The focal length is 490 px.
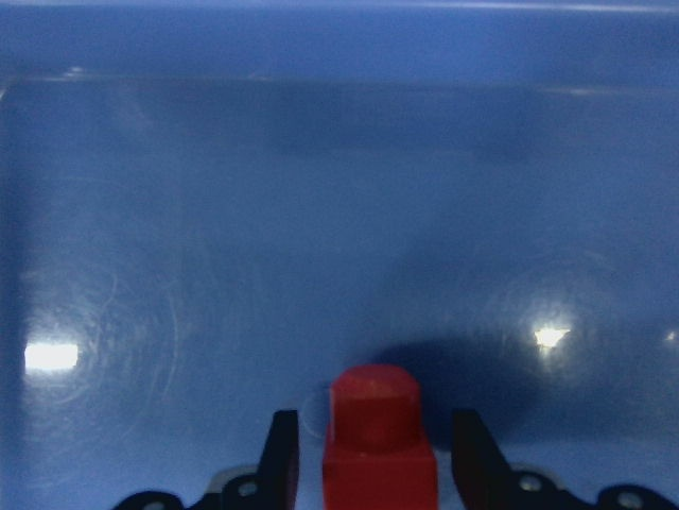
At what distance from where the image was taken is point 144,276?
0.169m

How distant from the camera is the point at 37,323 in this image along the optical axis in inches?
6.66

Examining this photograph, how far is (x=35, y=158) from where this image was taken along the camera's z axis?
16.7 centimetres

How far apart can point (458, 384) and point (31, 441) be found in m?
0.150

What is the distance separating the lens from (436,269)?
0.541 feet

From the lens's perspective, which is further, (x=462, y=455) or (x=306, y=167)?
(x=306, y=167)

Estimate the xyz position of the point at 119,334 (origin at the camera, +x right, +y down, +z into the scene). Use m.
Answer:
(-0.078, 0.027, 0.169)

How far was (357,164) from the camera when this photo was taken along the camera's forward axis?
164 millimetres

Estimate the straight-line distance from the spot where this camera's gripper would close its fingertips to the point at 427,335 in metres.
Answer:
0.036

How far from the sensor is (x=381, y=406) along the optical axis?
0.139 m

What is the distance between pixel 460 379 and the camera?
0.544 ft

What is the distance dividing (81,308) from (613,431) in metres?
0.186

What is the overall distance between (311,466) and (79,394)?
0.085 metres

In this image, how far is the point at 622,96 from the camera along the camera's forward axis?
15.9 centimetres

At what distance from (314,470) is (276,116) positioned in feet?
0.399

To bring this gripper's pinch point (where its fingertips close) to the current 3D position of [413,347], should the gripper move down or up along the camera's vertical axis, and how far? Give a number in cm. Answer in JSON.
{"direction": "up", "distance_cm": 2.7}

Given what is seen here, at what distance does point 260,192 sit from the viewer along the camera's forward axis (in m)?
0.166

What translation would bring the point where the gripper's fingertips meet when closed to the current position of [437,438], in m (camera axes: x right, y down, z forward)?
(0.020, 0.004, 0.006)

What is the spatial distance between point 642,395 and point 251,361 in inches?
5.22

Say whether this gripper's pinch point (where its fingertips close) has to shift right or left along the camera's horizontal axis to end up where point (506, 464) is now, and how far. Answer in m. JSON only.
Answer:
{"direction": "right", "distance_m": 0.028}

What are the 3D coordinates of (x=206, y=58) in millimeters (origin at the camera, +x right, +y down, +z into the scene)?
(-43, -61, 152)

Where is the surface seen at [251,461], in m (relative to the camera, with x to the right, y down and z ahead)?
(-0.032, 0.071, 0.168)

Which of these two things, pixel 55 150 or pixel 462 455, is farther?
pixel 55 150

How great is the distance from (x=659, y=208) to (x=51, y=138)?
0.674 feet

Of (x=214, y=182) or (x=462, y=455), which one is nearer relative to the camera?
(x=462, y=455)
